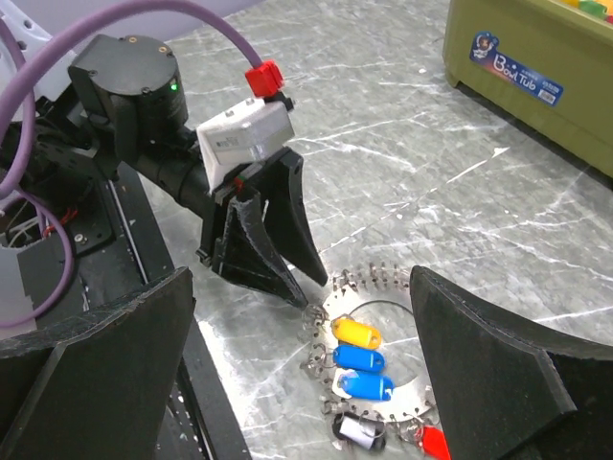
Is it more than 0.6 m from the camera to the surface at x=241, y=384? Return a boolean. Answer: False
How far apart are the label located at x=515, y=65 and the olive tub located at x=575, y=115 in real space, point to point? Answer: 0.084 m.
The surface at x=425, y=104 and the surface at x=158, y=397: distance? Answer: 0.508 m.
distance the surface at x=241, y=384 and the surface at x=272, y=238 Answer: 0.147 m.
